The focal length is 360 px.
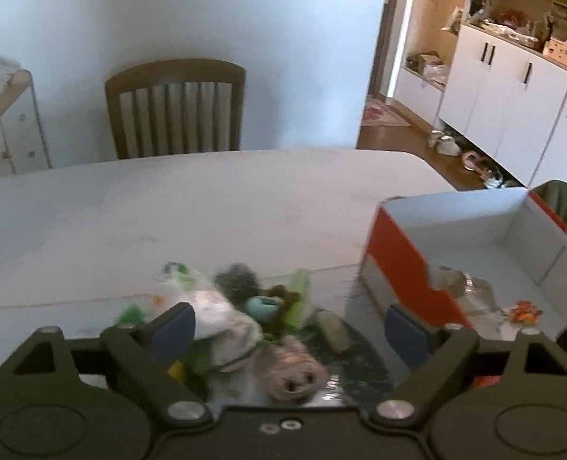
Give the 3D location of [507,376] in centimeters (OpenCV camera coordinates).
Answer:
(5.2, 3.5, 6.6)

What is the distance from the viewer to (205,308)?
289 millimetres

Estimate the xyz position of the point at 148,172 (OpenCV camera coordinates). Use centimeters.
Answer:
(-22.4, -9.4, 55.6)

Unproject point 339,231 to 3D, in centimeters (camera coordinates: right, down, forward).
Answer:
(7.7, 0.3, 49.1)

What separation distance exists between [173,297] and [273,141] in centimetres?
120.5

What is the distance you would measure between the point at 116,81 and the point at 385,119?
237.6cm

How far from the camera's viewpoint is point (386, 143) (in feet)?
8.13

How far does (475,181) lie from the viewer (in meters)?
2.20

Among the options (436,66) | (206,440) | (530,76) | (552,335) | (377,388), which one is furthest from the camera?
(436,66)

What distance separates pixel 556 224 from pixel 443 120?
240.9 centimetres

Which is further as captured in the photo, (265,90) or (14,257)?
(265,90)

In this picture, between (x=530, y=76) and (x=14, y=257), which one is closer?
(x=14, y=257)

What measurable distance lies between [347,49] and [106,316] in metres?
1.26

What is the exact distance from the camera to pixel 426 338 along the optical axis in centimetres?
11.1

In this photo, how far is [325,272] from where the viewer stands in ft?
1.41

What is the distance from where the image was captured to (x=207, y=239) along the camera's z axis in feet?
1.50

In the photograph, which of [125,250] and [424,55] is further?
[424,55]

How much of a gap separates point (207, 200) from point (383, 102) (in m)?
2.99

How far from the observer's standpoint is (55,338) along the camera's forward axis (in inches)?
3.18

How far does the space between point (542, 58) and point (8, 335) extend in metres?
2.46

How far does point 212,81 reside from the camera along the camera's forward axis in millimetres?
1050

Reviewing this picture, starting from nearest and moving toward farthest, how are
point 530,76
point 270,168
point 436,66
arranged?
point 270,168
point 530,76
point 436,66

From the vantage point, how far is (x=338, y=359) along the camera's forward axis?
340mm
